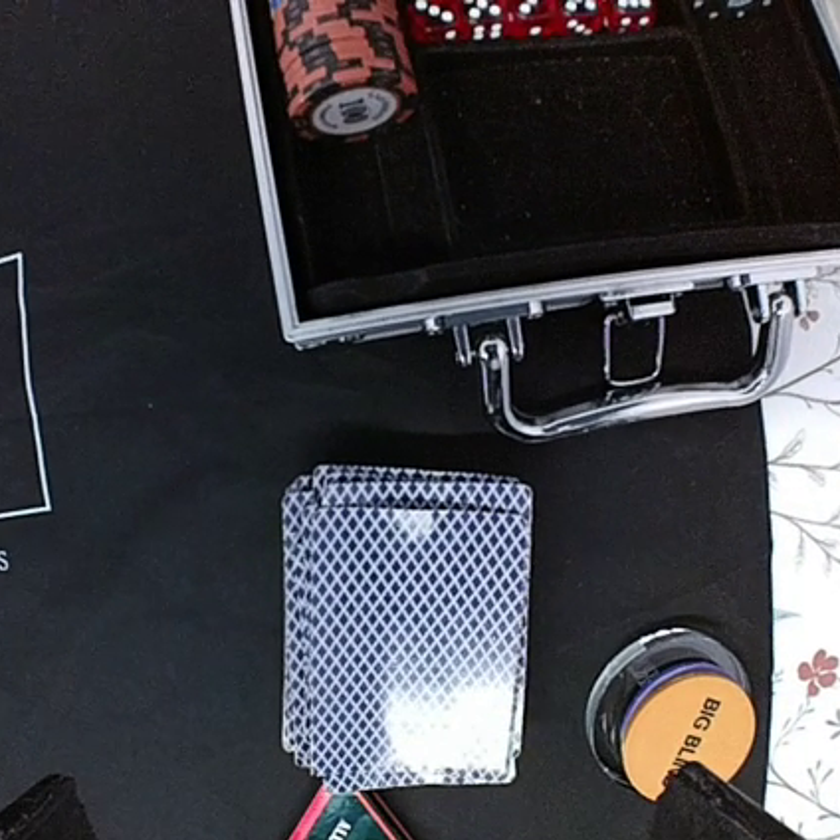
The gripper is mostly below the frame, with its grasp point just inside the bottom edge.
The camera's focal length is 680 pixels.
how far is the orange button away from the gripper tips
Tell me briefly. I'd put it at 15.1 cm.
